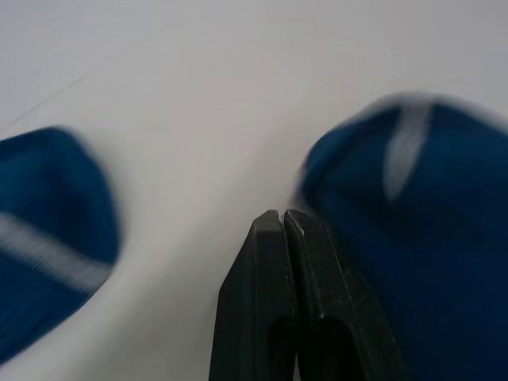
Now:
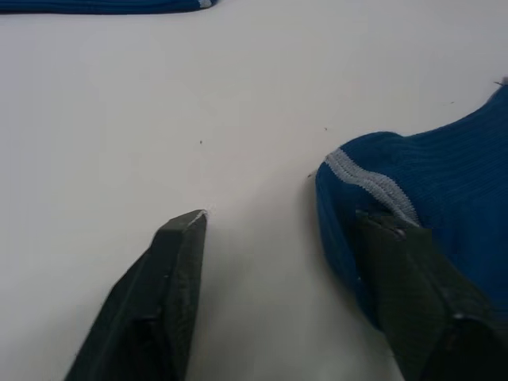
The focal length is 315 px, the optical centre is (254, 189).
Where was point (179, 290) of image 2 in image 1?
on the gripper
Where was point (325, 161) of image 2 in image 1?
moved
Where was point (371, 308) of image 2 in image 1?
on the gripper
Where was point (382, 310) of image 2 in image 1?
on the gripper
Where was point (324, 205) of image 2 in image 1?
moved
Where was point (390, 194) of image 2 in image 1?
moved
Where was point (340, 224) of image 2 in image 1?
moved
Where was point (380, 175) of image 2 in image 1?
moved
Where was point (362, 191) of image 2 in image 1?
moved
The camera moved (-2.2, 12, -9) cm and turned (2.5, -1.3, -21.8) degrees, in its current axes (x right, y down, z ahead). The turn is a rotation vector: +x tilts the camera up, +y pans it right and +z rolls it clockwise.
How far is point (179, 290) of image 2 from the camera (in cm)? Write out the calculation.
Match in image 1: it moves with the camera, so can't triangulate
Depth by eye ~ 6.8 cm
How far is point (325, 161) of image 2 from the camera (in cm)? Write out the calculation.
Match in image 1: it moved, so can't triangulate
Depth by eye ~ 10.3 cm
